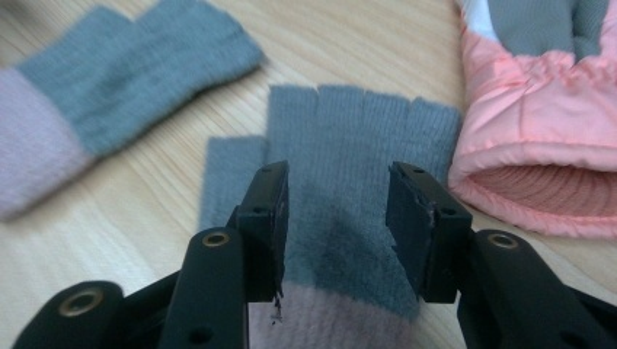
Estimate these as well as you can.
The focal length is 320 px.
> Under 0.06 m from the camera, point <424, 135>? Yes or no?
No.
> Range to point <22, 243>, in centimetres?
Approximately 14.1 cm.
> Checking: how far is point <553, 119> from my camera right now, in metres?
Approximately 0.108 m.
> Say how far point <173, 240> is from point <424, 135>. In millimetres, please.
Approximately 120 mm.
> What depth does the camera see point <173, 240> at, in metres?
Approximately 0.140 m.
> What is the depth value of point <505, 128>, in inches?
Approximately 4.6 in.
